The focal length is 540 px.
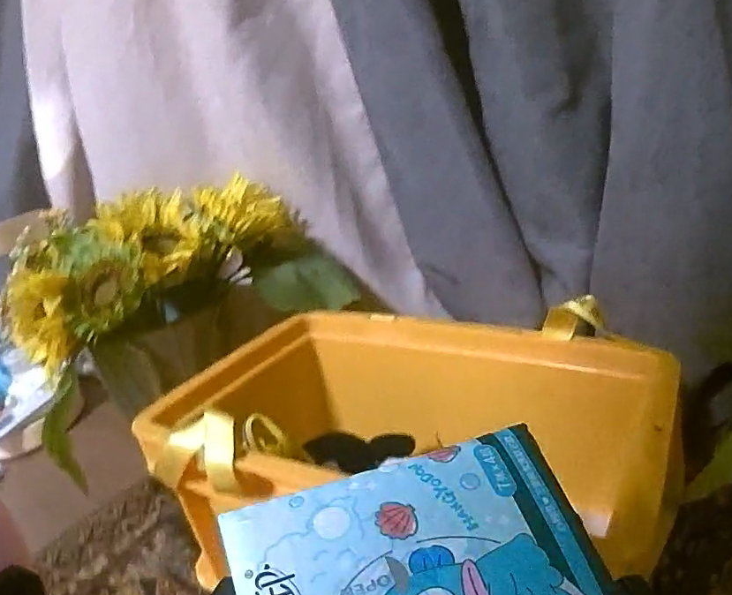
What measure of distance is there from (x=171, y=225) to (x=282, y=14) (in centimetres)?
24.0

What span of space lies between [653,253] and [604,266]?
0.043m

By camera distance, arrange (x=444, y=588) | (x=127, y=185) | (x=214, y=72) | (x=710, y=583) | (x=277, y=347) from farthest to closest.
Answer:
1. (x=127, y=185)
2. (x=214, y=72)
3. (x=277, y=347)
4. (x=710, y=583)
5. (x=444, y=588)

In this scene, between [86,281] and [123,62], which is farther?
[123,62]

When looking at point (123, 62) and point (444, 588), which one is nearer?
point (444, 588)

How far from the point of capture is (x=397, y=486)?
4.10 inches

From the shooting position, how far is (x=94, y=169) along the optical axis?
0.627 metres

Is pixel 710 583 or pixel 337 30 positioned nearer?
pixel 710 583

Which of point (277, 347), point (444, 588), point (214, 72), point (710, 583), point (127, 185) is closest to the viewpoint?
point (444, 588)

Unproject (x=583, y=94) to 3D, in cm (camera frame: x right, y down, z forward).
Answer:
(15.3, -16.0, 36.8)

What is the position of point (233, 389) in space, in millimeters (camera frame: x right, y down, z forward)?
(-92, 61, 368)

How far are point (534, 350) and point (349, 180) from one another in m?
0.270

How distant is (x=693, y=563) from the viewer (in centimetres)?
29.2

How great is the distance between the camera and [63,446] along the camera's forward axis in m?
0.409

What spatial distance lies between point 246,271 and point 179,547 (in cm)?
24.9

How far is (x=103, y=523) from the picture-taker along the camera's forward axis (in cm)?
44.1

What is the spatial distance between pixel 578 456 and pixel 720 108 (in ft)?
0.840

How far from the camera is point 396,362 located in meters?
0.405

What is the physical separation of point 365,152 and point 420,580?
0.496 m

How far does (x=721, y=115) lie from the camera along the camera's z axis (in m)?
0.278

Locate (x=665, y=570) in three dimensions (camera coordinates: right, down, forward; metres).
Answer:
(0.201, 0.176, 0.292)

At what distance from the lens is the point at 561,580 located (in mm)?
87

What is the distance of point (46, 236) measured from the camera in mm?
446
